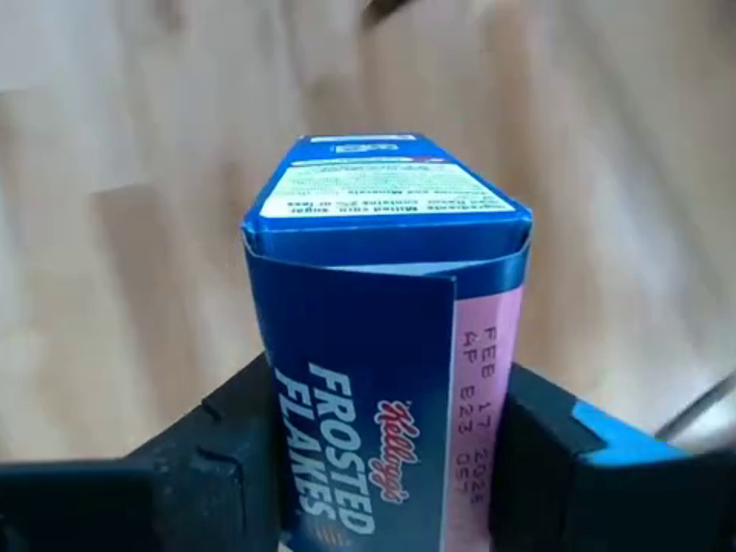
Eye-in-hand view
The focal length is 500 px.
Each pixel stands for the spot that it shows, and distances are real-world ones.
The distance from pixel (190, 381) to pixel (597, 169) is 322 mm.
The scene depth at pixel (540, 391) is 80 mm.
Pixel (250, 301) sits 316 mm from the camera.
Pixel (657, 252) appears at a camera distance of 401 mm.
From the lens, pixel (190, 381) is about 312 mm away.
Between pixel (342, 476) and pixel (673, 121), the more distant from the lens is pixel (673, 121).
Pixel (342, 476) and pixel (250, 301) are 251 mm apart.
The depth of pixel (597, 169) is 376 mm.
